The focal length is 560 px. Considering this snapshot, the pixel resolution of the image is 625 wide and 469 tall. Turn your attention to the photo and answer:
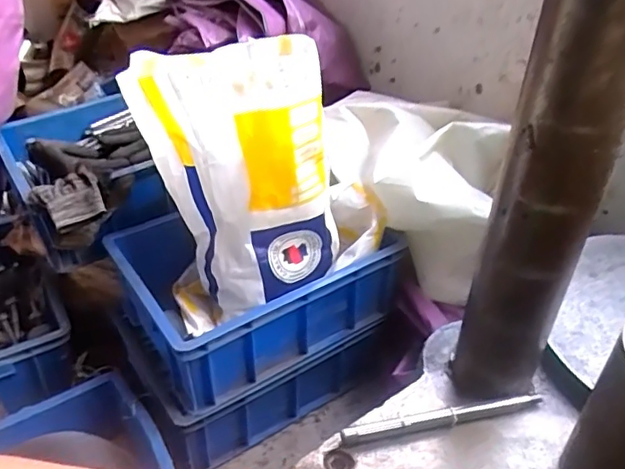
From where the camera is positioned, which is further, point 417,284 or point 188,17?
point 188,17

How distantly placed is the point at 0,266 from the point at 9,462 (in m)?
0.926

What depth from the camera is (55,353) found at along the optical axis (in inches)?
35.28

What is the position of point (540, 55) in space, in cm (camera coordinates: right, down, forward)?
(12.9, -10.1, 31.7)

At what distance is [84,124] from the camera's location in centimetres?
103.8

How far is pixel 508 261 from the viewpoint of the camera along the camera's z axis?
385 mm

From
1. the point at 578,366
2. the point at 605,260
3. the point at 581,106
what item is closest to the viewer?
the point at 581,106

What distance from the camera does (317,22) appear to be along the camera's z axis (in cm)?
107.8

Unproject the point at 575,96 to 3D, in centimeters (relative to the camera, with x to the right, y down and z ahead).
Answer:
(14.4, -7.6, 30.7)

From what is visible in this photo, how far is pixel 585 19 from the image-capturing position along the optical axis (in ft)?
0.935

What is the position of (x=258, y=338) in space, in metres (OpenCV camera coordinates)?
(-0.075, 0.144, 0.779)

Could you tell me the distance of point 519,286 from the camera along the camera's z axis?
39.2 centimetres

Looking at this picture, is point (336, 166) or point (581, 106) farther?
point (336, 166)

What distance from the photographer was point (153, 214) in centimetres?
90.8

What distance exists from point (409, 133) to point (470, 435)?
0.547 m

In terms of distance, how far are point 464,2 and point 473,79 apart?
143 millimetres

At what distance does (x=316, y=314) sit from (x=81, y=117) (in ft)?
1.893

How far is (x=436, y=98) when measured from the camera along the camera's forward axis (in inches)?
44.69

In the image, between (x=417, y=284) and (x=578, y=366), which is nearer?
(x=578, y=366)

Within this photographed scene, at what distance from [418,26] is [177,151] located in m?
0.623

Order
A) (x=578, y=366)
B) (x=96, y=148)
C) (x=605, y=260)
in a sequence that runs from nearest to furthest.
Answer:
(x=578, y=366) → (x=605, y=260) → (x=96, y=148)

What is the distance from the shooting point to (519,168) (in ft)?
1.146

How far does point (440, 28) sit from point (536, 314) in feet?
2.689
